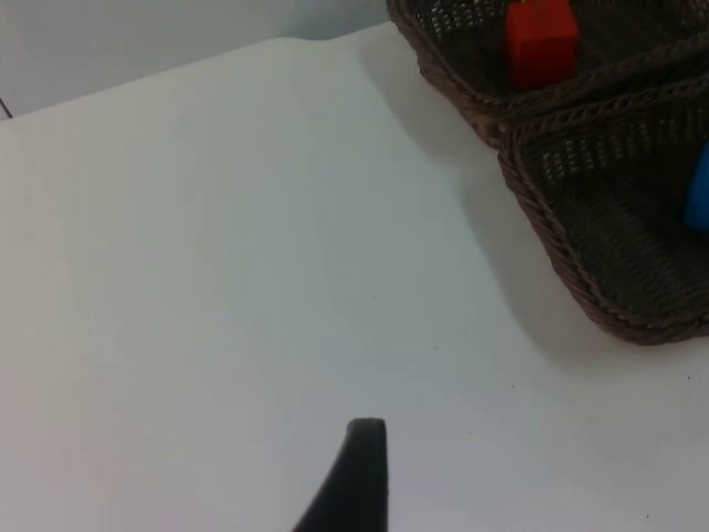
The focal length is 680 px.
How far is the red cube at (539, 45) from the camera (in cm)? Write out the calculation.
Real size ≈ 5.5 cm
Edges: (506, 45), (577, 45)
Size in pixels = 577 − 506 = 71 px
Distance = focal length × real size / size in pixels = 680 × 5.5 / 71 = 52.7 cm
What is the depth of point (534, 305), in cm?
48.1
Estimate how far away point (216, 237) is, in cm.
54.4
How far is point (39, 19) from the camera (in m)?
0.59
